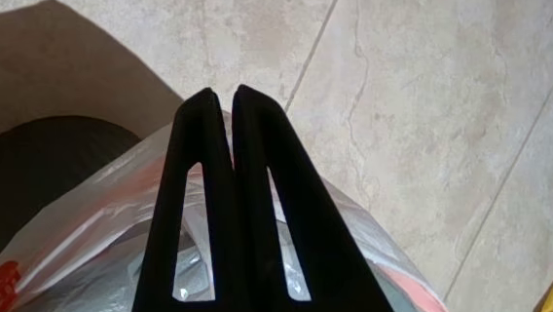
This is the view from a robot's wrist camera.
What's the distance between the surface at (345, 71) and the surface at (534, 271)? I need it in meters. 0.383 m
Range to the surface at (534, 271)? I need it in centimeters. 79.4 cm
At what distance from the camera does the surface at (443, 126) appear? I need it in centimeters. 65.1 cm
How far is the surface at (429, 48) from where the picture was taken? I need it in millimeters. 611 mm
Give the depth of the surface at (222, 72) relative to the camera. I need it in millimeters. 511 mm
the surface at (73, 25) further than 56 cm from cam No
